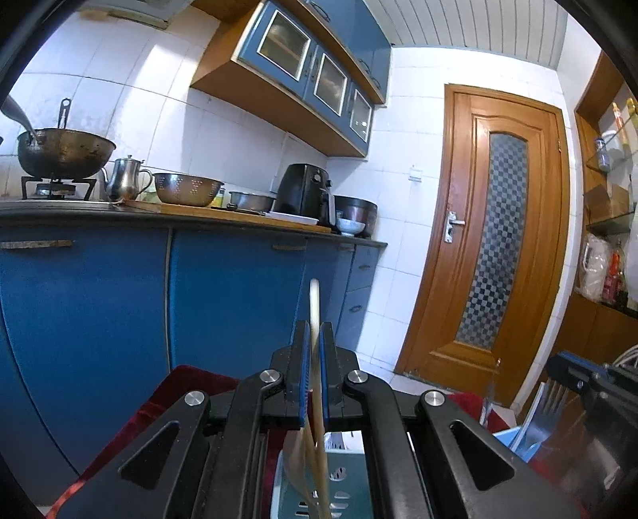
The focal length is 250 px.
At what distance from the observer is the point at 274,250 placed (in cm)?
68.3

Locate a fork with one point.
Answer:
(547, 411)

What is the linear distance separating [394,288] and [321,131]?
3.307ft

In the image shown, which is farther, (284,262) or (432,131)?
(432,131)

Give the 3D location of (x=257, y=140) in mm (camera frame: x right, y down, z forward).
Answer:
(-313, -643, 1114)

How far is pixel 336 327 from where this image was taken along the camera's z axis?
47.39 inches

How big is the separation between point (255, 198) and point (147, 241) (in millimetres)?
593

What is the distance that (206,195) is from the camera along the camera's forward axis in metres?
0.60

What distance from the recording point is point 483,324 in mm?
1170

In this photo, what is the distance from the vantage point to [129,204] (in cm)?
52.8

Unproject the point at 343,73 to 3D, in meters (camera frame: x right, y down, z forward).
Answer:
(0.135, -1.052, 1.032)

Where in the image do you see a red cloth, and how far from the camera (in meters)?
(188,383), 0.302 meters

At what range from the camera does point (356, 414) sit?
0.212ft

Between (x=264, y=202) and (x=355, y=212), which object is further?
(x=355, y=212)

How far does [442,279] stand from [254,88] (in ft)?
4.46

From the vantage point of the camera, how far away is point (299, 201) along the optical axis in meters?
1.06

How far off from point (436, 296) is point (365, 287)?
0.43 m

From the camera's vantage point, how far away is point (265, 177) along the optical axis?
1.24 meters

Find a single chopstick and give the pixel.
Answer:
[314,315]
